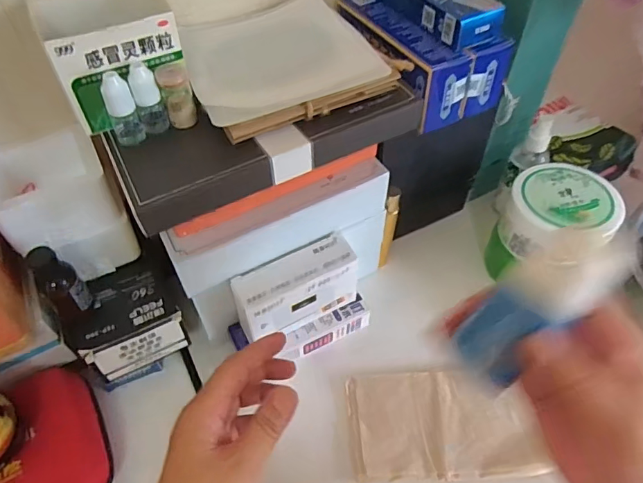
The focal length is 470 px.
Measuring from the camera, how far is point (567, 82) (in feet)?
2.448

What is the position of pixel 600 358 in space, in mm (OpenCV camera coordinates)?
(134, 56, 233)

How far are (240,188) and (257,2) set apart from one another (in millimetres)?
190

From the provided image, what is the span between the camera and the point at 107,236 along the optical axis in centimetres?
39.9

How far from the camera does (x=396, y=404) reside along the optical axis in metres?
0.433

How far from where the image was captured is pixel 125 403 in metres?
0.438

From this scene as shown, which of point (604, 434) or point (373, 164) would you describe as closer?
point (604, 434)

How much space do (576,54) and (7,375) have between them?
2.724 feet

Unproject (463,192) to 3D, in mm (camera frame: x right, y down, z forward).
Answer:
(167, -58, 566)

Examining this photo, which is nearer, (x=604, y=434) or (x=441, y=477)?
(x=604, y=434)

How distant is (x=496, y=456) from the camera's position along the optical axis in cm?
40.4

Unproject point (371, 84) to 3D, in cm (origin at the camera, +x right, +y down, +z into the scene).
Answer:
(3.8, -11.9, 35.9)

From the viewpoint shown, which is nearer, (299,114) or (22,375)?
(299,114)

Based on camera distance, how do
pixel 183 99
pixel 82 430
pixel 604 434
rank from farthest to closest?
pixel 82 430 → pixel 183 99 → pixel 604 434

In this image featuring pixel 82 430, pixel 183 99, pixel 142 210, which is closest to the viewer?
pixel 142 210

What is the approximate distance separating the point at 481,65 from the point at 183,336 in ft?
1.135

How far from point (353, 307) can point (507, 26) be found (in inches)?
11.58

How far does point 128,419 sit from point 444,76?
412mm

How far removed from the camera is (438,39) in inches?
15.54

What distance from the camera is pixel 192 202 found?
1.086ft

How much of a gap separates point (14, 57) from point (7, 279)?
0.559ft

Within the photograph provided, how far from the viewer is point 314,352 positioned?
465 millimetres

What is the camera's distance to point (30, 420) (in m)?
0.372
